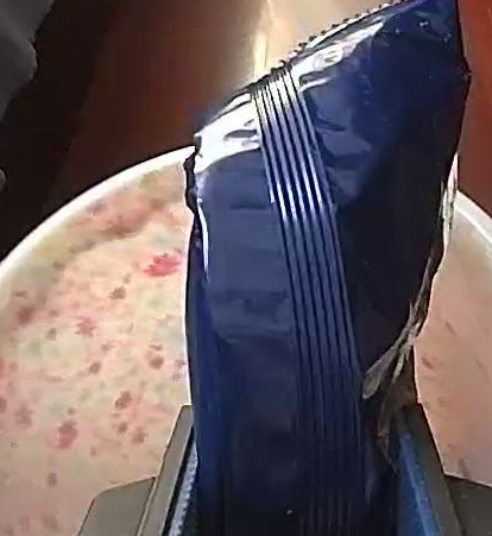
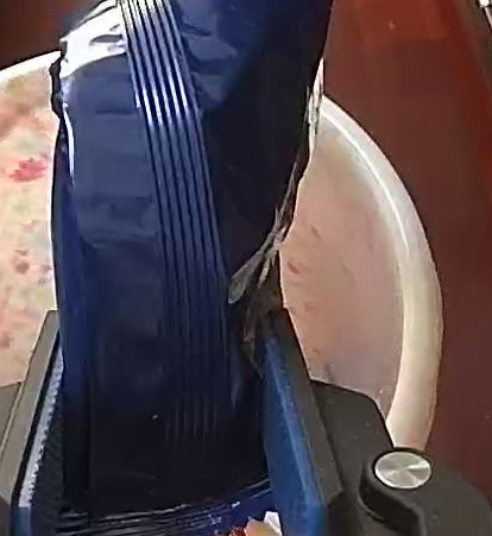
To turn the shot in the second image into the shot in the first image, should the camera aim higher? yes
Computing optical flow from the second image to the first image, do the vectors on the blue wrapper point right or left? right
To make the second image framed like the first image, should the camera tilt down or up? up
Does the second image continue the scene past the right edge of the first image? yes
